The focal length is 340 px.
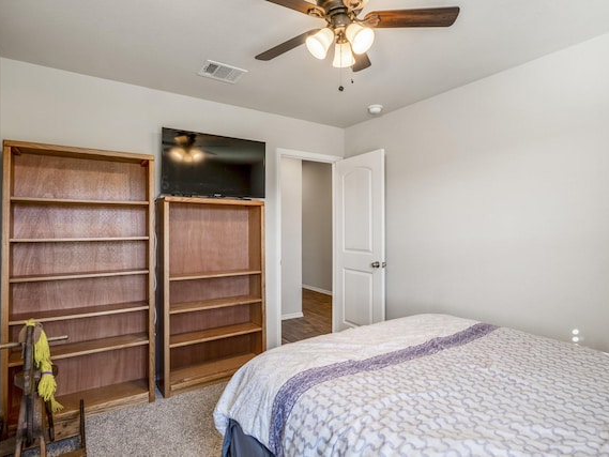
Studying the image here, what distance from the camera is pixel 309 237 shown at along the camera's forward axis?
705 centimetres

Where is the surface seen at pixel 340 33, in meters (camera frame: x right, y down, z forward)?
(0.17, -0.92, 1.58)

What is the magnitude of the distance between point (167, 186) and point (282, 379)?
1.94 m

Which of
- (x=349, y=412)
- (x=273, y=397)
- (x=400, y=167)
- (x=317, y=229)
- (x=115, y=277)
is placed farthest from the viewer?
(x=317, y=229)

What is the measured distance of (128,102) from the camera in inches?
108

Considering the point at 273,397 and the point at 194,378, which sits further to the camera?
the point at 194,378

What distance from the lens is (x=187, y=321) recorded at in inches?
117

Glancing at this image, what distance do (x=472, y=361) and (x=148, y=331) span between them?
2262mm

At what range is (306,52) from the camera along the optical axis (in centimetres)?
225

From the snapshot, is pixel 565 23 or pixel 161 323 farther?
pixel 161 323

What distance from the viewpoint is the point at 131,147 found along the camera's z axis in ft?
9.04

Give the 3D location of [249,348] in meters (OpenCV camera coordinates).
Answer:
(-0.54, 1.17, 3.28)

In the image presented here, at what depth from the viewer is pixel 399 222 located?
130 inches

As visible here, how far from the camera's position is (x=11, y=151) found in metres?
2.14

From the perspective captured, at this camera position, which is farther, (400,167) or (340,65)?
(400,167)

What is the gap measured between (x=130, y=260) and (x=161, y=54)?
1.56 meters

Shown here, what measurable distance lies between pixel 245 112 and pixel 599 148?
2.78 meters

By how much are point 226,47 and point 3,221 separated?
5.72 ft

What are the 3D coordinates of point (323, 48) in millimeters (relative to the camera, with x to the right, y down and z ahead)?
(90, -848, 1584)

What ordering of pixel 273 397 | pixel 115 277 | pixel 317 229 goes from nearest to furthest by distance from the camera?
pixel 273 397
pixel 115 277
pixel 317 229

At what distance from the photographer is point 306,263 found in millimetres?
7133

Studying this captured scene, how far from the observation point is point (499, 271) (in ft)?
8.27

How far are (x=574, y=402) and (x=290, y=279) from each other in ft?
13.2
